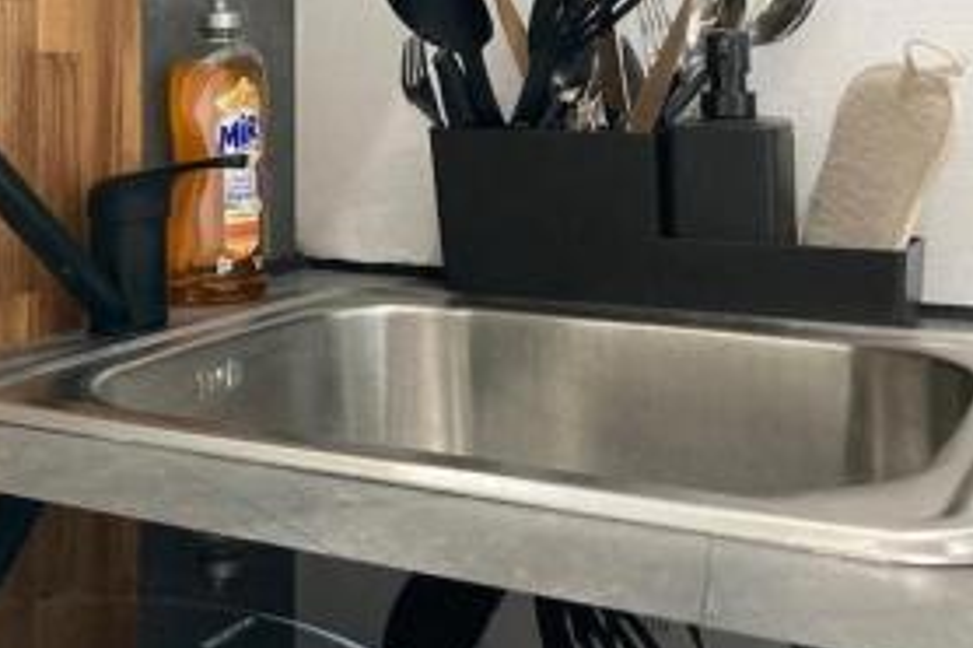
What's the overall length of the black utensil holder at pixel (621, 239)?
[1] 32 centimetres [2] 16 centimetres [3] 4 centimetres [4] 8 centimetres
1
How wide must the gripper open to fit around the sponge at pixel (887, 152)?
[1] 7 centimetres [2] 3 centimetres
1
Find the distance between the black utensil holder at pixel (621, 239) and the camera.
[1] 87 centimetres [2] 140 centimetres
2
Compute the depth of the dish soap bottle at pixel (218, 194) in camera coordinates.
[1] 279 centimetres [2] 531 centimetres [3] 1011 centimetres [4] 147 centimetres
4
